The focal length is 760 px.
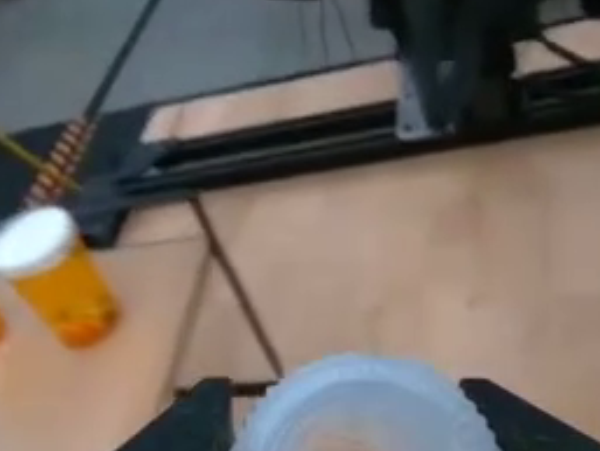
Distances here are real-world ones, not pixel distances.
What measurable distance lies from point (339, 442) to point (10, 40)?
396.2 centimetres

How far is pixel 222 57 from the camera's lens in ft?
9.514

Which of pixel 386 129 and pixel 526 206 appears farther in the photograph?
pixel 386 129

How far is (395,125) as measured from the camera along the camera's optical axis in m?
0.721

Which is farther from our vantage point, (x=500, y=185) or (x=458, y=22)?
(x=500, y=185)

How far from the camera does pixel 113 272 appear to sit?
447mm

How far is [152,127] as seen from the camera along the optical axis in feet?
2.872

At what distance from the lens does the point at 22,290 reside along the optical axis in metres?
0.381

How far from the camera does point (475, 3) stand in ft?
1.037

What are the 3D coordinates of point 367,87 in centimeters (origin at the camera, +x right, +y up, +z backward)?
(6.9, 14.0, -79.3)

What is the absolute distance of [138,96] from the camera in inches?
112.28

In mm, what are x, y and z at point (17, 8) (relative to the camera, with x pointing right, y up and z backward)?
(-1473, 1124, -4000)

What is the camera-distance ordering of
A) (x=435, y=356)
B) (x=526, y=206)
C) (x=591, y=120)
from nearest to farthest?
(x=435, y=356) < (x=526, y=206) < (x=591, y=120)

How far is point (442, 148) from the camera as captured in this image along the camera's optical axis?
684 mm

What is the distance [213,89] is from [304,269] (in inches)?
86.22

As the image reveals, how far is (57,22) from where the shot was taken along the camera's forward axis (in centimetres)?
368.4

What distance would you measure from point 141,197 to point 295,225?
0.583ft

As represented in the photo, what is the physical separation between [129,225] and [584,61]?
447mm

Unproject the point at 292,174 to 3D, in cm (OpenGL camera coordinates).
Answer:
(-0.7, 4.7, -72.5)

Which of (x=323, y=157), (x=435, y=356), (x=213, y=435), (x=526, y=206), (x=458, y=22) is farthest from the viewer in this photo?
(x=323, y=157)

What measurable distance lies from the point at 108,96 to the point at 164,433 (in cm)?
297.7

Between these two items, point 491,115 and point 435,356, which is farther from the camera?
point 491,115

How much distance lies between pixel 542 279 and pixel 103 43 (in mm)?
3083
